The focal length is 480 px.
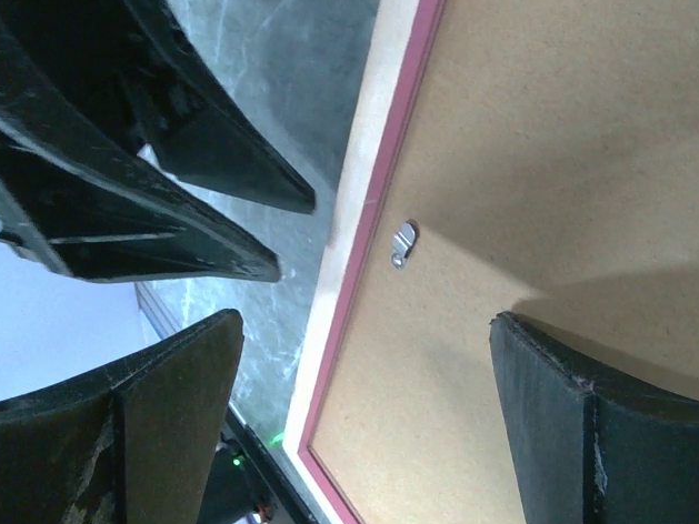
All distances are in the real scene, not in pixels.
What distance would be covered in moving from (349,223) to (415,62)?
6.5cm

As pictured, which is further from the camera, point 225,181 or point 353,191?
point 225,181

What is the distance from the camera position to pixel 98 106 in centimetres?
18.5

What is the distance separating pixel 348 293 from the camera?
0.209 m

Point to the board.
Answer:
(628, 140)

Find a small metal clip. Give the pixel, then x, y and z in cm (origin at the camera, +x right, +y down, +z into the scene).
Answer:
[403,242], at (2.0, -0.7, 17.4)

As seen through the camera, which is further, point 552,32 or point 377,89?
point 377,89

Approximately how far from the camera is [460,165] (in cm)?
14.5

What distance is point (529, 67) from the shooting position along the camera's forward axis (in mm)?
119

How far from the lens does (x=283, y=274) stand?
287mm

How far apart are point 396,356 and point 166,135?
0.433ft

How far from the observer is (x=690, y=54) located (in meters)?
0.091

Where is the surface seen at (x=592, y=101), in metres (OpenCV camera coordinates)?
(0.058, -0.038, 0.109)

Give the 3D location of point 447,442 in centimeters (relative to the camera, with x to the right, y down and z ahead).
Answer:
(4.0, 7.3, 19.3)

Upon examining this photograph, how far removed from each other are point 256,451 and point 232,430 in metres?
0.032

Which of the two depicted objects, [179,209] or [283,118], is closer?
[179,209]

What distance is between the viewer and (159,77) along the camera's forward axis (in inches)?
7.16

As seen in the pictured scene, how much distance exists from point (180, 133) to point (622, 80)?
6.37 inches

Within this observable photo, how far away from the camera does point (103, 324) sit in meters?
0.622
